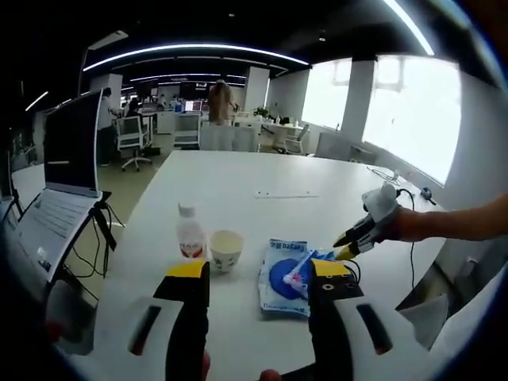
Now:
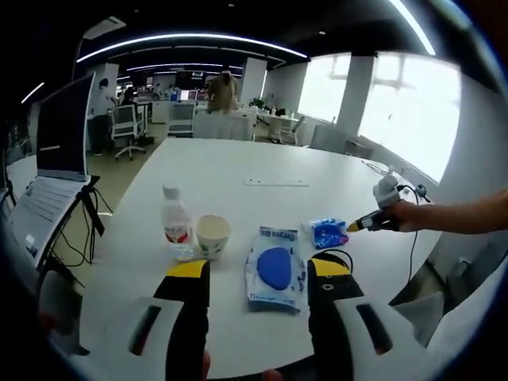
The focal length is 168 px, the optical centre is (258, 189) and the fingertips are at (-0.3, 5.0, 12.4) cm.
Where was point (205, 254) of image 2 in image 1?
[219, 267]
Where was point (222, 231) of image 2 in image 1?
[236, 246]
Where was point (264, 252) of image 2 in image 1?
[276, 263]
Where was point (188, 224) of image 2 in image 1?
[203, 240]
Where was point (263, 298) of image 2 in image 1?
[276, 307]
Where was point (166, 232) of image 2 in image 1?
[181, 247]
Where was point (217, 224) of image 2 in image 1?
[231, 239]
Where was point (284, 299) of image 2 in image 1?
[296, 307]
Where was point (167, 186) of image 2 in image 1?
[183, 205]
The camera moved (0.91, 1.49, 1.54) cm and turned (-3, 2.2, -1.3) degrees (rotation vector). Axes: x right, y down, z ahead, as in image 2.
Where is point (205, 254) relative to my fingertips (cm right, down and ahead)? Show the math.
In image 1: (219, 267)
Lens distortion: small
Corrected for the turn = (219, 267) rotated by (3, -2.2, 1.3) degrees = (211, 256)
Parallax in x = 211 − 205 = 6 px, too small to triangulate
Depth by eye ≈ 32.2 cm
Right of the camera ≈ -11.1 cm
Down from the camera ≈ 13.6 cm
Offset = (right, down, depth) − fingertips = (-11.1, 13.6, 32.2) − (-0.3, 5.0, 12.4) = (-10.8, 8.6, 19.8) cm
Is that point where the fingertips would close? no
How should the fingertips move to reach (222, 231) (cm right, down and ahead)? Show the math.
In image 1: (236, 246)
Lens distortion: small
Corrected for the turn = (236, 246) rotated by (3, -2.2, 1.3) degrees = (229, 236)
Parallax in x = 229 − 222 = 7 px, too small to triangulate
Depth by eye ≈ 31.2 cm
Right of the camera ≈ -7.0 cm
Down from the camera ≈ 8.1 cm
Offset = (right, down, depth) − fingertips = (-7.0, 8.1, 31.2) − (-0.3, 5.0, 12.4) = (-6.7, 3.1, 18.8) cm
Is that point where the fingertips would close? no
